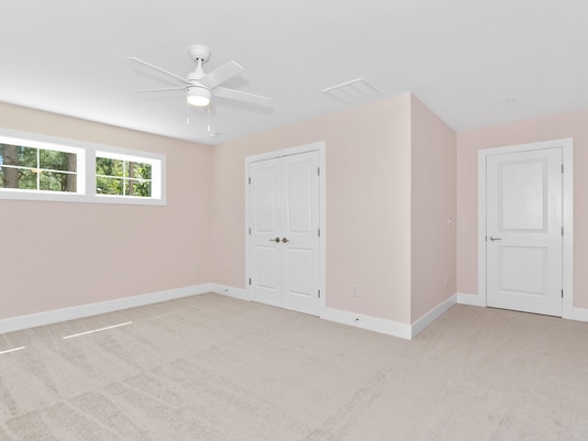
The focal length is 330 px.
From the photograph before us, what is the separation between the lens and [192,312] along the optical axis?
4327 mm

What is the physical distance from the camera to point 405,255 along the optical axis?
11.7 feet

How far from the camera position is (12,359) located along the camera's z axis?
2764mm

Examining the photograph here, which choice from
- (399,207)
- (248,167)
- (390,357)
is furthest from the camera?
(248,167)

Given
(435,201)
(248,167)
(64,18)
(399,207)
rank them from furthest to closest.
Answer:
(248,167)
(435,201)
(399,207)
(64,18)

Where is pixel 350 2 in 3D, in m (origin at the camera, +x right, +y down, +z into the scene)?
(0.34, -1.33, 2.04)

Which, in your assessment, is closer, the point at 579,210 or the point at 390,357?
the point at 390,357

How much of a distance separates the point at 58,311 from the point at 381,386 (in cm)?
379

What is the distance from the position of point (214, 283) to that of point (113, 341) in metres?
2.42

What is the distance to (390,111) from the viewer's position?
3.65 meters

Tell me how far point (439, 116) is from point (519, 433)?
3.47m

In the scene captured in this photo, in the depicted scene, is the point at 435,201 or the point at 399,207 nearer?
the point at 399,207

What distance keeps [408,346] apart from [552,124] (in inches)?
134

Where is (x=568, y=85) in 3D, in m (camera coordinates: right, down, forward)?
(2.65, -1.31, 3.38)

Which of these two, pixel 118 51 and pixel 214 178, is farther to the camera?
pixel 214 178

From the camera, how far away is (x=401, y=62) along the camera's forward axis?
9.30 ft

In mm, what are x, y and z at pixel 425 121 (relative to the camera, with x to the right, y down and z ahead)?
(1509, -1139, 3914)

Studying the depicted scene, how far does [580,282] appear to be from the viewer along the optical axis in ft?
13.8

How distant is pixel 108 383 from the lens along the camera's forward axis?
2.41 meters

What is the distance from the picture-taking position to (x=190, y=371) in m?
2.64

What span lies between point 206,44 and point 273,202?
8.65ft

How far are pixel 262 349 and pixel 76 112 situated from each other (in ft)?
11.6

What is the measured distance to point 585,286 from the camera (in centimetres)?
419
